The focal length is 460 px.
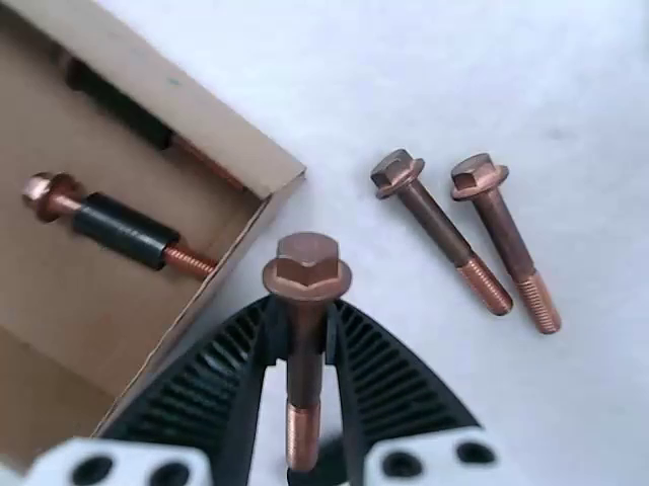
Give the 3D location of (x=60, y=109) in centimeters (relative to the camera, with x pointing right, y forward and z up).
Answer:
(-10.9, 18.9, 5.4)

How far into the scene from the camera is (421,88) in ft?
0.55

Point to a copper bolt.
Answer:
(306, 271)

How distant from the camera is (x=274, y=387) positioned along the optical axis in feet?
0.70

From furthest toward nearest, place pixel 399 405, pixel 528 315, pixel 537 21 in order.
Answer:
pixel 528 315 → pixel 537 21 → pixel 399 405

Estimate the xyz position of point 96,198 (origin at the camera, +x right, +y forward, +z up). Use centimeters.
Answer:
(-9.4, 18.8, 1.8)

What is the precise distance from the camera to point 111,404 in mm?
216

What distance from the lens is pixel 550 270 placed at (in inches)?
7.16

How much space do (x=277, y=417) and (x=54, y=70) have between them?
178mm

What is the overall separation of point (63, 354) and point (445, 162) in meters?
0.20

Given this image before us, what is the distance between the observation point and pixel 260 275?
0.20 m

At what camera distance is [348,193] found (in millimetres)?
183

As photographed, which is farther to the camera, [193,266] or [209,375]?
[193,266]

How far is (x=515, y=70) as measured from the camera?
163 mm

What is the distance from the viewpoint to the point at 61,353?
0.720 feet

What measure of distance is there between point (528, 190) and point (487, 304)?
0.05 m

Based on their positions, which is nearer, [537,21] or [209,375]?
[209,375]

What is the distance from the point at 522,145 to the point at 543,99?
0.055 feet
